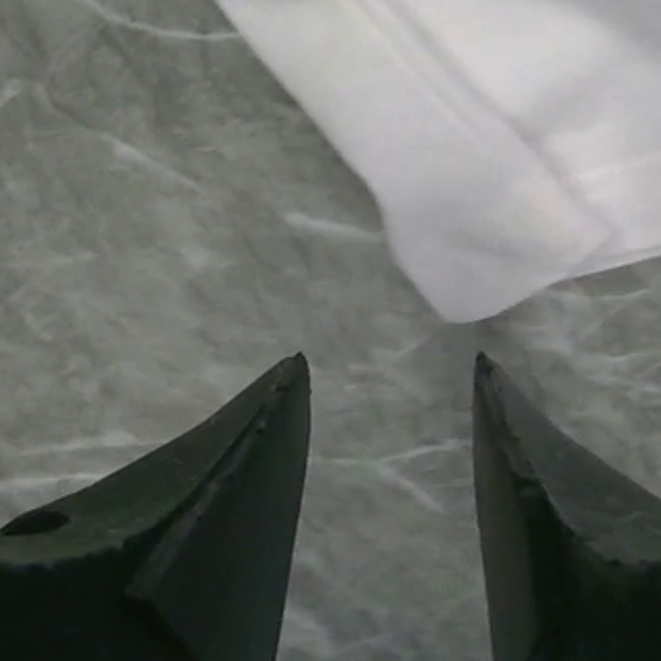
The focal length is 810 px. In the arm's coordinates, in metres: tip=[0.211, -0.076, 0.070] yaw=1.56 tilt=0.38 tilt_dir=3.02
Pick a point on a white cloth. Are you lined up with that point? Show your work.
White cloth: at (598, 29)
Spot straight below the gripper: (386, 249)
Offset right in the picture ≈ 0.048 m
Offset up in the picture ≈ 0.049 m
Picture right, in the arm's axes = (cos(yaw), sin(yaw)) = (cos(1.56), sin(1.56)) = (0.011, 1.000)
Picture up, in the arm's axes = (-sin(yaw), cos(yaw)) = (-1.000, 0.011)
Move = offset right · picture right + offset up · picture up = 0.048 · (0.011, 1.000) + 0.049 · (-1.000, 0.011) = (-0.048, 0.049) m
New position = tip + move = (0.211, -0.076) + (-0.048, 0.049) = (0.163, -0.027) m
Distance to move = √((-0.048)² + 0.049²) = 0.069 m
Lined up (within 0.02 m)? 0.069 ≥ 0.02, so no
